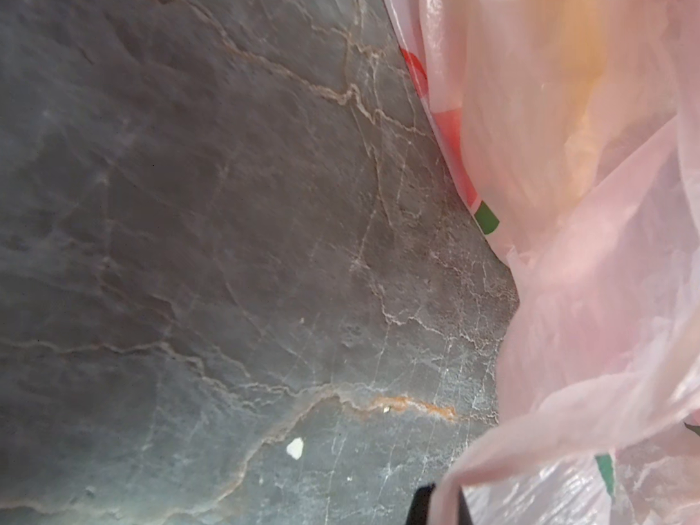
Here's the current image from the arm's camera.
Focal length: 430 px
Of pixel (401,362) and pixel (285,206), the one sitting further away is pixel (401,362).
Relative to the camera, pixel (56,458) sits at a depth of 11.1 cm.
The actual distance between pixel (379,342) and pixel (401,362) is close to 1.5 cm.
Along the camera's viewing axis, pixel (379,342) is 16.3 cm out.
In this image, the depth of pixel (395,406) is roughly 17.1 cm.
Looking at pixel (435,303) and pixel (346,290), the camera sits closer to pixel (346,290).
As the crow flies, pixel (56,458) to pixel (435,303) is 12.3 cm.
